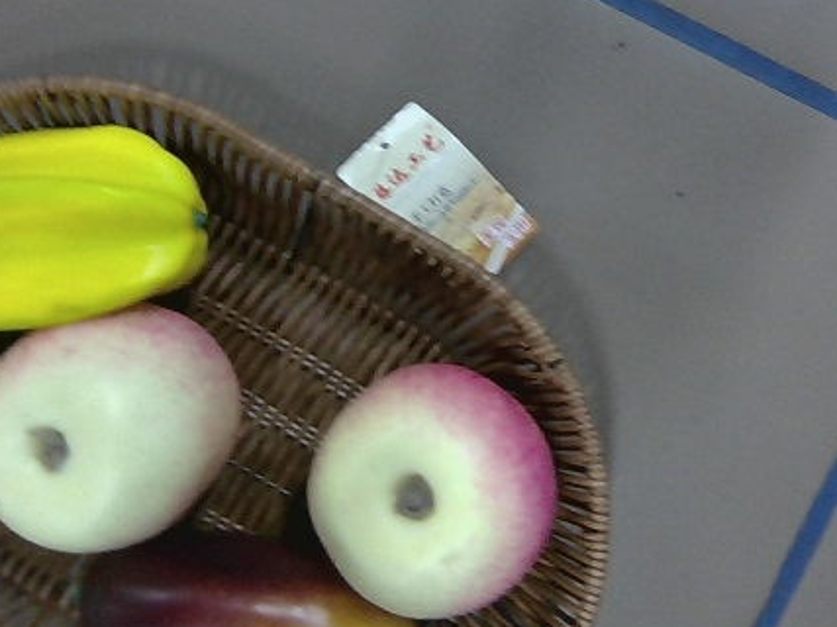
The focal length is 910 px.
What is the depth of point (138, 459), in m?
0.27
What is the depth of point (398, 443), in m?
0.28
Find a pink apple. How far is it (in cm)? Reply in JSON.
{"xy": [434, 482], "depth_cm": 27.2}
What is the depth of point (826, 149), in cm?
36.0
